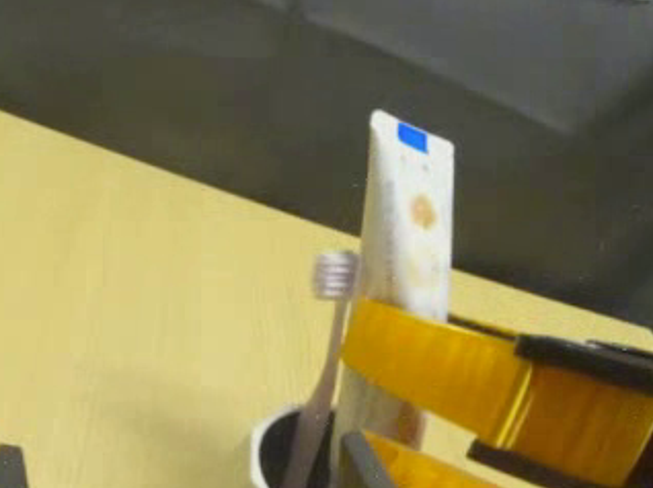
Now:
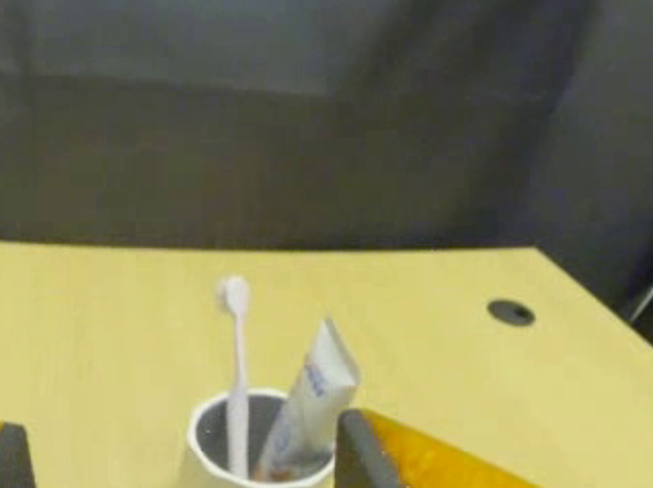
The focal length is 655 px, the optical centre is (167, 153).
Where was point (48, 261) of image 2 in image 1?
[265, 221]
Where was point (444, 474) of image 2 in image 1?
on the gripper
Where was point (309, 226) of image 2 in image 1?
[477, 249]
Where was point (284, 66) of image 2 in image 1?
[526, 90]
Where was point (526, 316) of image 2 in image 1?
out of view
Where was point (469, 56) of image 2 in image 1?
out of view
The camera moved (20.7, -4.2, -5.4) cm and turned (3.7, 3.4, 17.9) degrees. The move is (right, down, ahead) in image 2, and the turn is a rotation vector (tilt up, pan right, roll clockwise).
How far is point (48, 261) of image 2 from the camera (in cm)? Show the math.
In image 1: (265, 221)
Lens distortion: too large to triangulate
Depth by eye ≈ 67.4 cm
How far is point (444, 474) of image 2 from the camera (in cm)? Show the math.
In image 1: it moves with the camera, so can't triangulate
Depth by eye ≈ 10.3 cm
